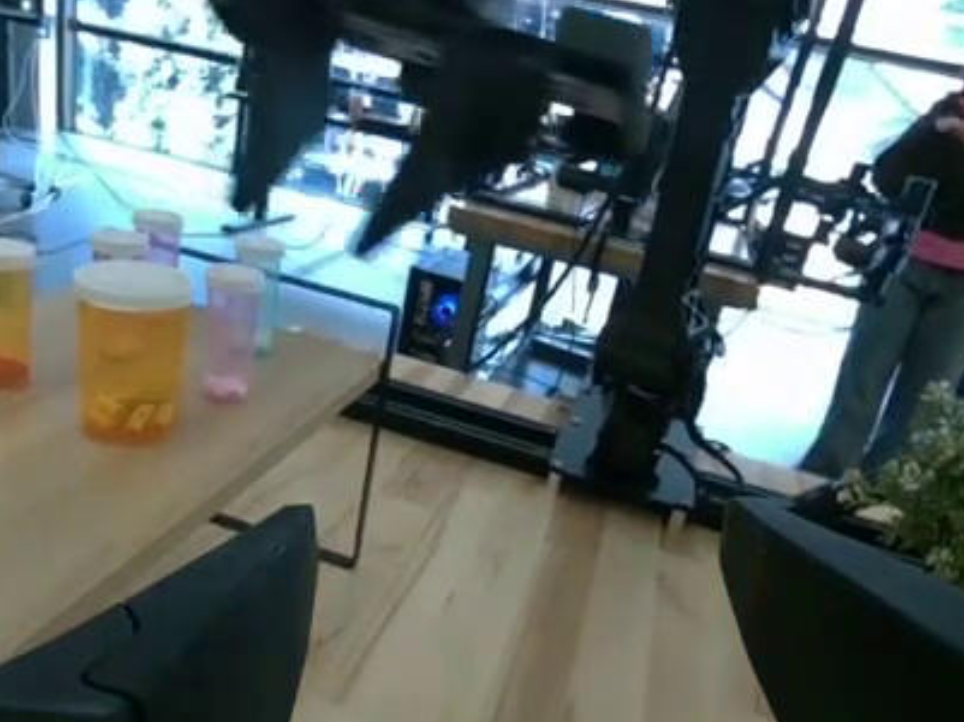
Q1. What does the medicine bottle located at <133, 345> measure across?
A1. From the image, the width of the medicine bottle located at <133, 345> is estimated at 4.2 centimeters.

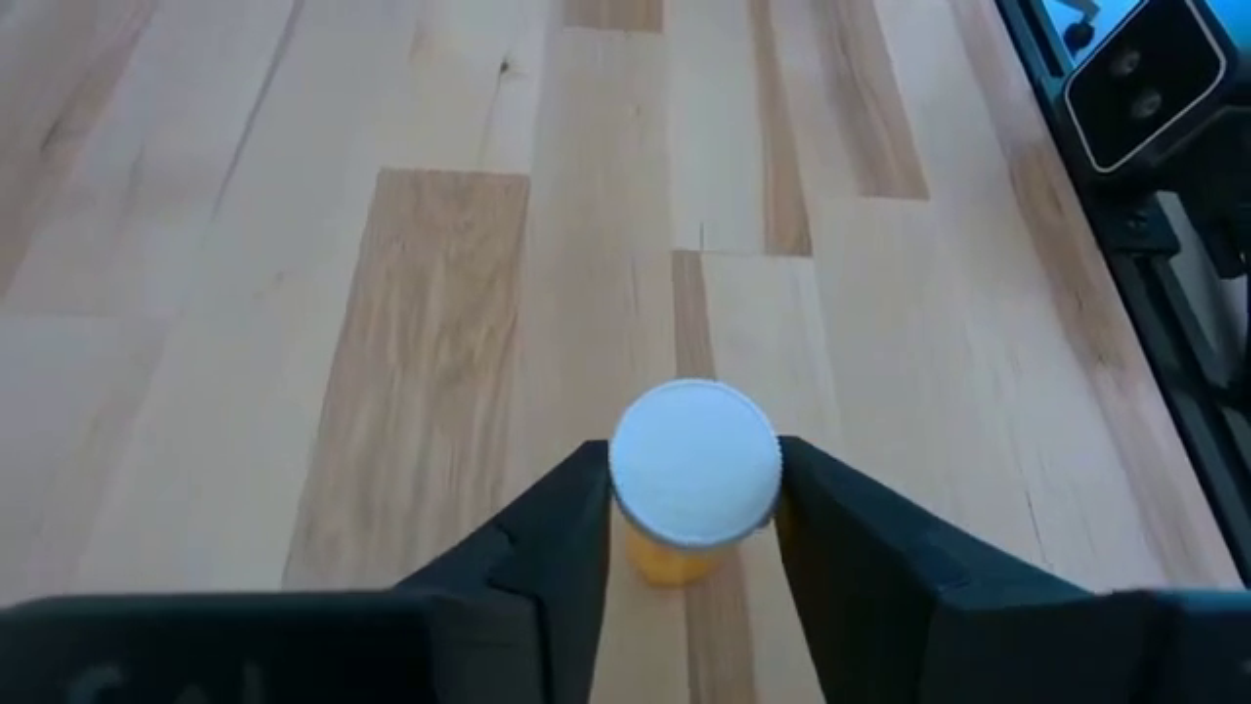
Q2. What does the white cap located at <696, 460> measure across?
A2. From the image, the width of the white cap located at <696, 460> is estimated at 2.5 centimeters.

